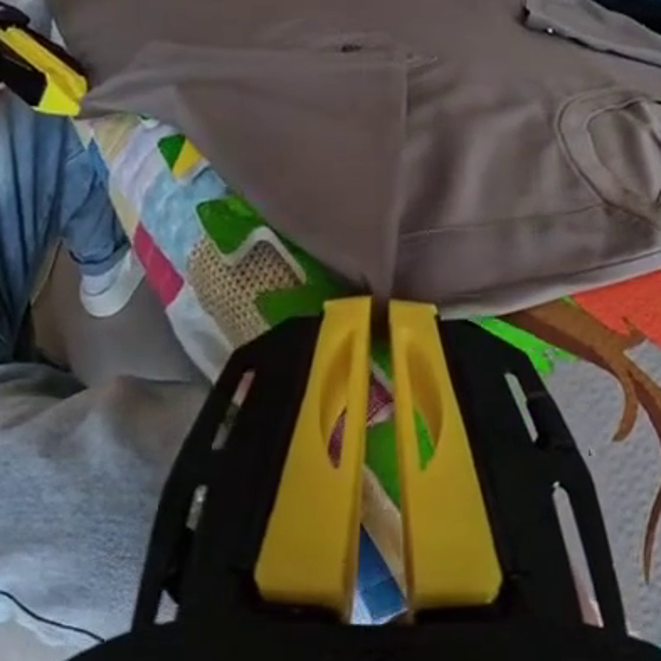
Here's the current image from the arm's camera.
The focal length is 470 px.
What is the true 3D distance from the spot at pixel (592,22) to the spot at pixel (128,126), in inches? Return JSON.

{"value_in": 23}

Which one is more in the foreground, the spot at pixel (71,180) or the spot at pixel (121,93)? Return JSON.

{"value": "spot at pixel (121,93)"}

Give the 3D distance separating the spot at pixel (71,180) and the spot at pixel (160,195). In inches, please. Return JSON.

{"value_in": 21}

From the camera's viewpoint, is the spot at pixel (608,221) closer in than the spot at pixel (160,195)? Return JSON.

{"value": true}

